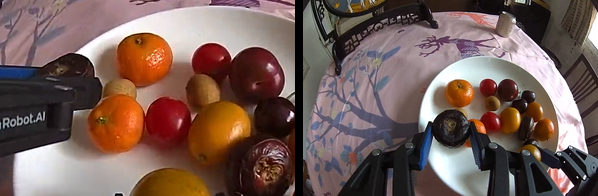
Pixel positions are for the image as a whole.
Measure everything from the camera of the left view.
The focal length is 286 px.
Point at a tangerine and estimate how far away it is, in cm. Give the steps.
Location: (144, 57)
Edges: (116, 62), (172, 57)
Size in the image = √((172 − 116)² + (62 − 57)²) = 56 px
True size ≈ 4.3 cm
Depth = focal length × true size ÷ size in the image = 286 × 4.3 ÷ 56 = 22.0 cm
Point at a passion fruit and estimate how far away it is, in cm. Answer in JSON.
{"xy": [68, 66], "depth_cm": 17.2}
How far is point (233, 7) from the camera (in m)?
0.237
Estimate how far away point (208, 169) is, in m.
0.177
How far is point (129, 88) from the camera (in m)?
0.201
